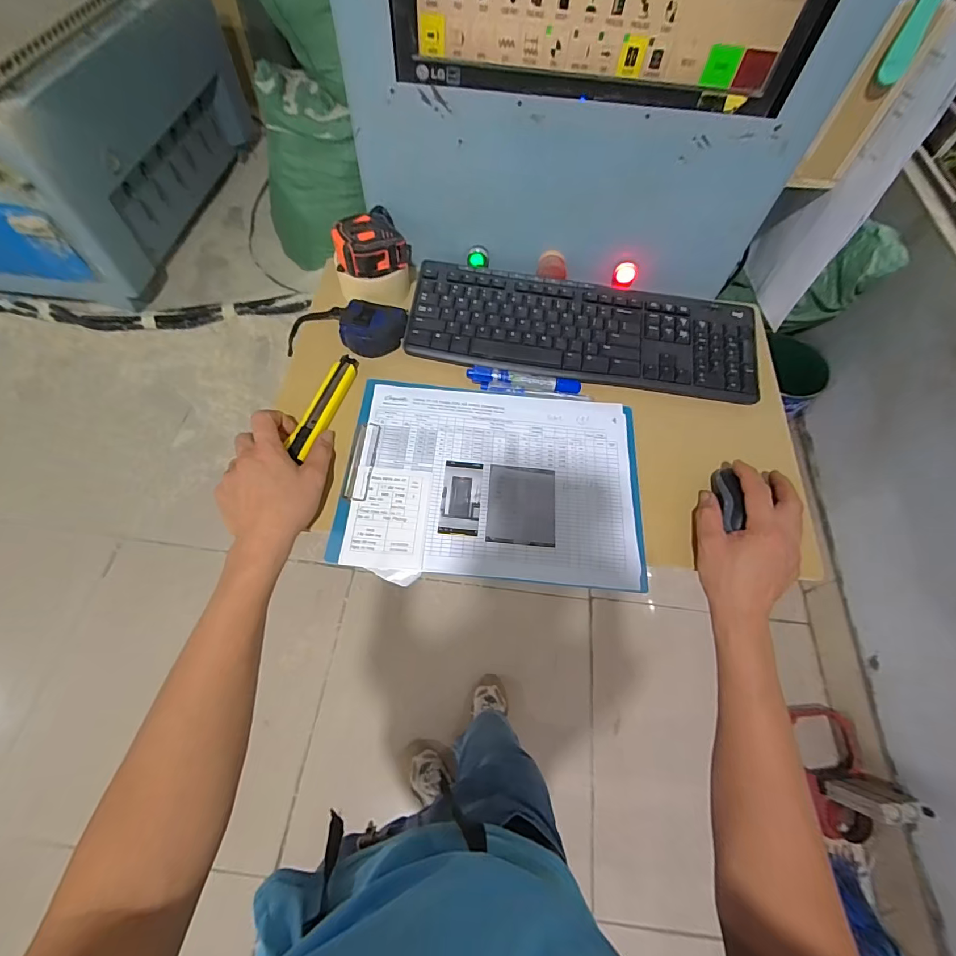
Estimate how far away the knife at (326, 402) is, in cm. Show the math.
Edge pixels: (354, 358), (292, 458)
Real size across the view ≈ 13.4 cm
Apparent size = sqrt((354 - 292)^2 + (458 - 358)^2) = 118 px
Focal length ≈ 440 px
Distance = focal length * real size / apparent size = 440 * 13.4 / 118 = 50.0 cm
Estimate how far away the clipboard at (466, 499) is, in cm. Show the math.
Edge pixels: (342, 481), (640, 508)
Real size across the view ≈ 32.4 cm
Apparent size = sqrt((640 - 342)^2 + (508 - 481)^2) = 299 px
Distance = focal length * real size / apparent size = 440 * 32.4 / 299 = 47.7 cm
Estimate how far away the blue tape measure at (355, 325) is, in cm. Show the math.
Edge pixels: (291, 328), (405, 331)
Real size across the view ≈ 14.0 cm
Apparent size = sqrt((405 - 291)^2 + (331 - 328)^2) = 114 px
Distance = focal length * real size / apparent size = 440 * 14.0 / 114 = 54.0 cm
